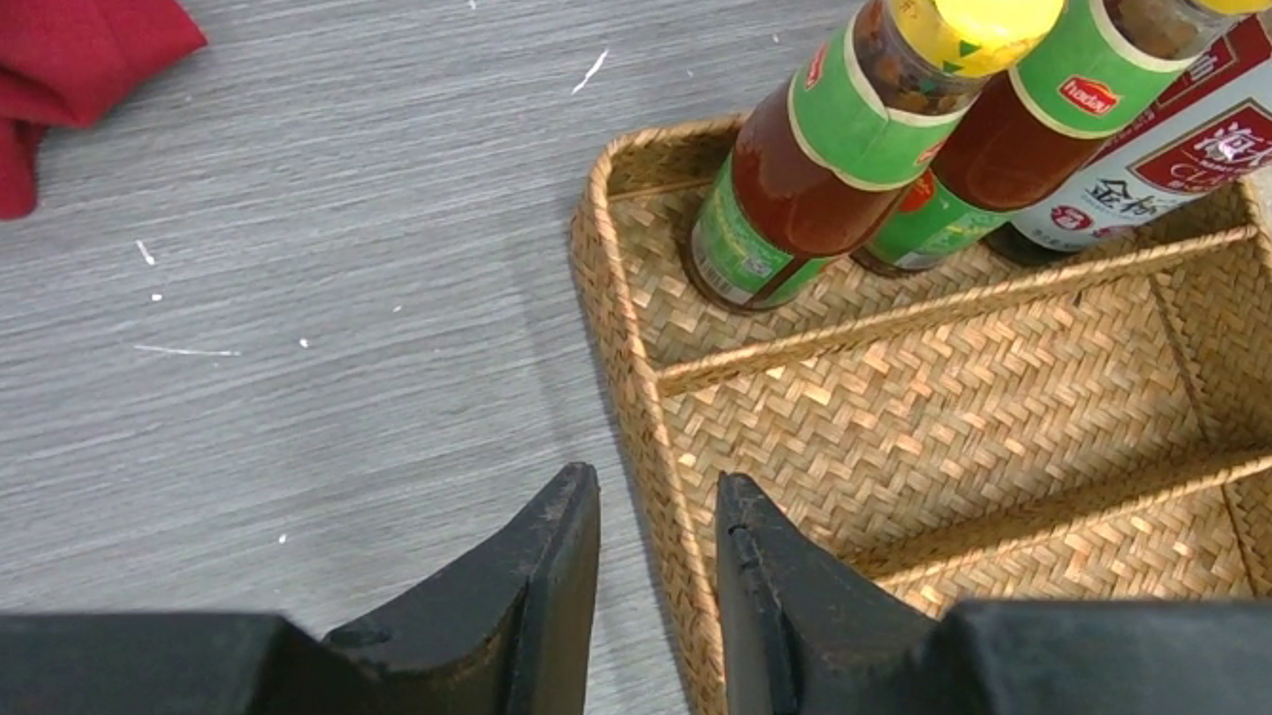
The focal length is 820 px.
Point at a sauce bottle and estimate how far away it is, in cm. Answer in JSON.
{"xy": [843, 135], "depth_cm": 19.8}
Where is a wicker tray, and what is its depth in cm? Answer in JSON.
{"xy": [1050, 434], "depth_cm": 35.1}
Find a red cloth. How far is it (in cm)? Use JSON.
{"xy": [19, 18], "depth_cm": 26.8}
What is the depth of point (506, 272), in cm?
32.5
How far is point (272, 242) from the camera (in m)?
0.313
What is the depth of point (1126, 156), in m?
0.266
